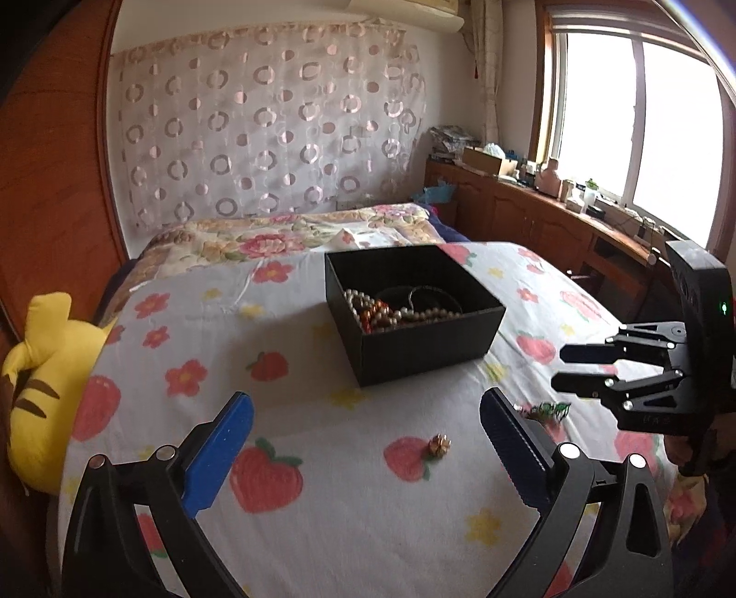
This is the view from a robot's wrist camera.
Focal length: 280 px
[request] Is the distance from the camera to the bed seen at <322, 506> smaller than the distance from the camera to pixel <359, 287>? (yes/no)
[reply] yes
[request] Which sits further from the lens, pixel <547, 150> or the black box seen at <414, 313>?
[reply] pixel <547, 150>
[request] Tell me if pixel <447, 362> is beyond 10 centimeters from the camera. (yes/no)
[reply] yes
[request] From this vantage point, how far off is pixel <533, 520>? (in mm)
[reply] 123
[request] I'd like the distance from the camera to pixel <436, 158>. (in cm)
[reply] 200.3
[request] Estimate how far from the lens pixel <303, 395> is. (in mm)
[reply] 205
